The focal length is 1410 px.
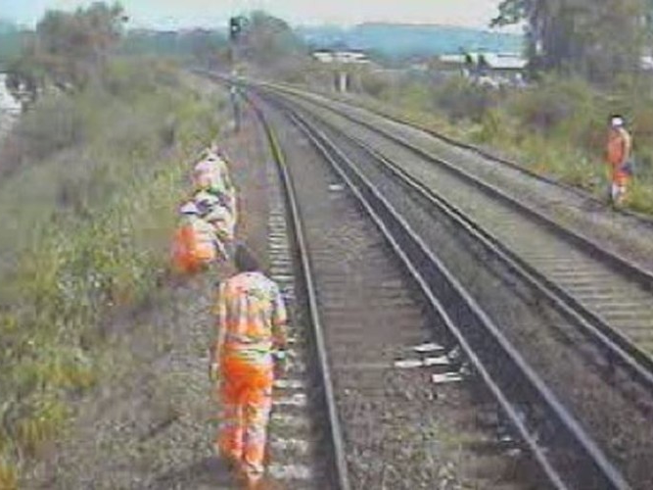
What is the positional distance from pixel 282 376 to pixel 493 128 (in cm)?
3215

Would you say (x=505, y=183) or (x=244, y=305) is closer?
(x=244, y=305)

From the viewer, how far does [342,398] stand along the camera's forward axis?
37.5 feet

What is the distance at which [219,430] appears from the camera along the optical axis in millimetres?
10507

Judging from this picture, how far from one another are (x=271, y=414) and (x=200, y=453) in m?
0.95

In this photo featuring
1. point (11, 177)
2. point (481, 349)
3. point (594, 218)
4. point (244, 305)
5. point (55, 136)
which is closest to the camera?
point (244, 305)

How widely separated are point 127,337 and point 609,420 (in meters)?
5.72

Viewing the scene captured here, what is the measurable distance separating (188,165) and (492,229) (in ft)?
39.7

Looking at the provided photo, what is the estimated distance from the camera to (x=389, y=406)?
11200 mm

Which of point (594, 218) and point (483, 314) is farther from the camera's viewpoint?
point (594, 218)

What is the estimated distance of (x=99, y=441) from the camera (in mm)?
10600

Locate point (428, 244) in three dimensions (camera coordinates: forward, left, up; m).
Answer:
(19.57, -1.41, 0.01)

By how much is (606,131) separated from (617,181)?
24217 mm

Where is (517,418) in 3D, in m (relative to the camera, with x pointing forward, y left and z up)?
(10.43, -1.41, -1.28)

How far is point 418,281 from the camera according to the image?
53.2 feet

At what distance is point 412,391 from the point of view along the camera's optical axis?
11596 mm

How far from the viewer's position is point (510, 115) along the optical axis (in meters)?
55.9

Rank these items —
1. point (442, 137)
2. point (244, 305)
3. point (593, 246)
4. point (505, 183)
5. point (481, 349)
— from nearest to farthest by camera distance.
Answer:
point (244, 305) → point (481, 349) → point (593, 246) → point (505, 183) → point (442, 137)

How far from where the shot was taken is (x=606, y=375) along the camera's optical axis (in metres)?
12.0

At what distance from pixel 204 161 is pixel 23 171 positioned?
3682 cm

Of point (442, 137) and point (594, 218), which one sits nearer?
point (594, 218)

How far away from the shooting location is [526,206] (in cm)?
2368

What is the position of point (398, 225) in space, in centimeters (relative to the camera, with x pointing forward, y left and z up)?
(2138, -110, 29)
